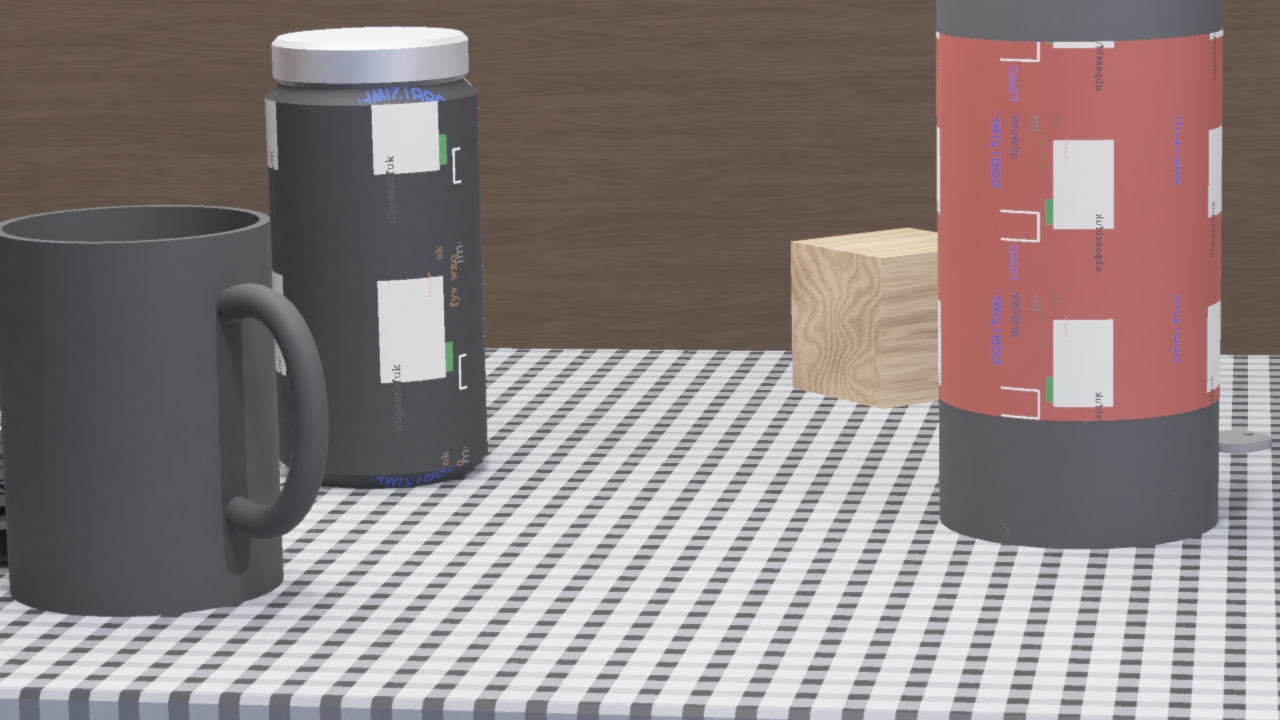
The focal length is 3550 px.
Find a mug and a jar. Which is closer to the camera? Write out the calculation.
Mug: pixel (150, 410), depth ~ 101.6 cm
Jar: pixel (382, 247), depth ~ 117.3 cm
Depths: 101.6 < 117.3
Closer: mug
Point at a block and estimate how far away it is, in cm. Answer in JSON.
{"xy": [866, 317], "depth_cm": 131.5}
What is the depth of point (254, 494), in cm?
104.0
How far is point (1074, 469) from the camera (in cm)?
108.1
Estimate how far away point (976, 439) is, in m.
1.10
